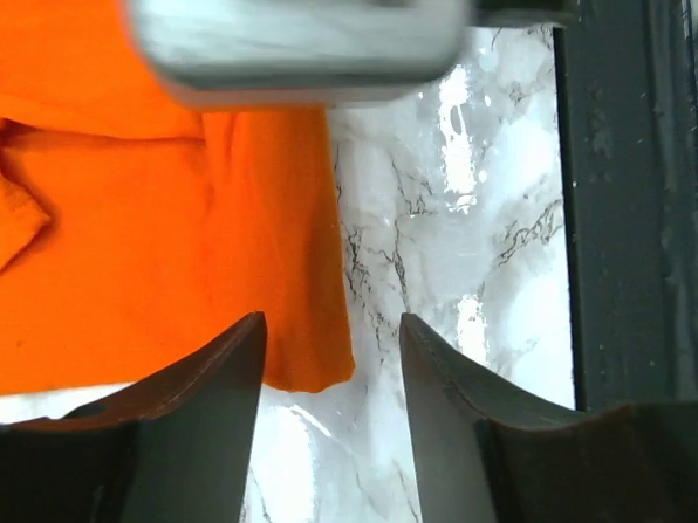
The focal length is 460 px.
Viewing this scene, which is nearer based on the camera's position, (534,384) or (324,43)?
(324,43)

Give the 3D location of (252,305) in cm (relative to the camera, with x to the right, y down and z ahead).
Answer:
(-4.1, 1.9, 19.6)

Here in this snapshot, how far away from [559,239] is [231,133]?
158 mm

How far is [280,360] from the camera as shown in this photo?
0.549 ft

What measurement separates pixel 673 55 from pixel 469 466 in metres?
0.245

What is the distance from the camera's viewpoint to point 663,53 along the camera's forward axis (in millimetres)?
220

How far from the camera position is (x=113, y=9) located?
0.217 m

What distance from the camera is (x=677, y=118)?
0.713 ft

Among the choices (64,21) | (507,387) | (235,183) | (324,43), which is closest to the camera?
(324,43)

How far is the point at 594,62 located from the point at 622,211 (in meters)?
0.073

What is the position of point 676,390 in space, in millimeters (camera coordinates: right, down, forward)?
(151, 60, 209)

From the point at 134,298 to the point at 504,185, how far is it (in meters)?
0.181

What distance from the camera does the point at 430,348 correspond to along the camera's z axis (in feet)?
0.361

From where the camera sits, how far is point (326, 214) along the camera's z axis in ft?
0.595

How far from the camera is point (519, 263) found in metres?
0.215

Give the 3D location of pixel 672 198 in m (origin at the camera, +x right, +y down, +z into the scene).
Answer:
(0.153, -0.030, 0.215)

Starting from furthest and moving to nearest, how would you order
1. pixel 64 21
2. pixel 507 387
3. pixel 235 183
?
pixel 64 21 > pixel 235 183 > pixel 507 387

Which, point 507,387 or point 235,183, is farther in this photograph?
point 235,183

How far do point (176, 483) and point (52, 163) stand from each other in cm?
19.8

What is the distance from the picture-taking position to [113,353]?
0.689ft

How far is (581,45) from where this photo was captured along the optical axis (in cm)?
22.1

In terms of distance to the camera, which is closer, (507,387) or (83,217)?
(507,387)

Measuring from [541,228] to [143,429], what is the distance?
7.79 inches
